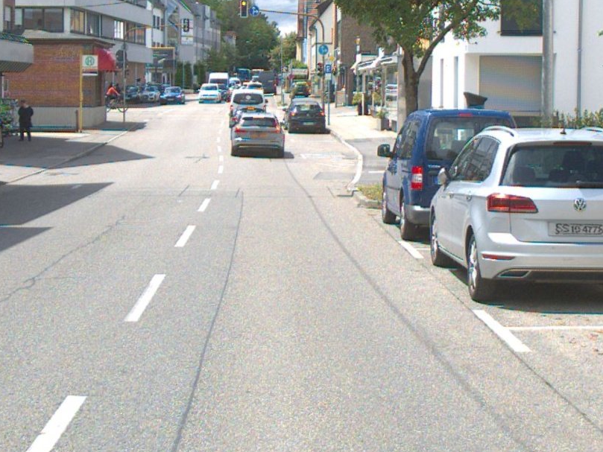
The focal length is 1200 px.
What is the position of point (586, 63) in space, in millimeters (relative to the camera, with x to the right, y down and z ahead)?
(8270, -4476, 34667)

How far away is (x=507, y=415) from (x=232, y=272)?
6603 mm

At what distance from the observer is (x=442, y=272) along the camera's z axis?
13.4 m

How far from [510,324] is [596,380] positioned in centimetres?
215

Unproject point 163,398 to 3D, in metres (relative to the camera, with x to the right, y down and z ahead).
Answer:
(-0.81, 0.97, 7.18)

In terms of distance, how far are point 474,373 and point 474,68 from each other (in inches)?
1129

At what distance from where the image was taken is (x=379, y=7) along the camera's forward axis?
73.5 ft

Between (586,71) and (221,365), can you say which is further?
(586,71)

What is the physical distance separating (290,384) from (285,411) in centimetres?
80

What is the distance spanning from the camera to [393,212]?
19.5 metres

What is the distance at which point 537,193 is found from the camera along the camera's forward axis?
10868mm

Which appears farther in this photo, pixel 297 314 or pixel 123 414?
pixel 297 314

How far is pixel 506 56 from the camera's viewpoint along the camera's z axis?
119ft

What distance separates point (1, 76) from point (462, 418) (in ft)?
147

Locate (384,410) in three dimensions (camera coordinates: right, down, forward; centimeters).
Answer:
(47, 101, 700)

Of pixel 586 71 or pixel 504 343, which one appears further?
pixel 586 71

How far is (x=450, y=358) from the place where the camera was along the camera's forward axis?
27.9 feet

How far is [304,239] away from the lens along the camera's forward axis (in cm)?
1667

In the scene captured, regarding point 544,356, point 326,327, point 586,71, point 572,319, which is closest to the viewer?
point 544,356

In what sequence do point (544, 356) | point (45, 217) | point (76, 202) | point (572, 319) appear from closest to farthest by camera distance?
point (544, 356)
point (572, 319)
point (45, 217)
point (76, 202)

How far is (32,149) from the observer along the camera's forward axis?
43210mm

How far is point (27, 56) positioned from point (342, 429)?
45.4 metres

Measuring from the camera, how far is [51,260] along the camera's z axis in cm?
1380
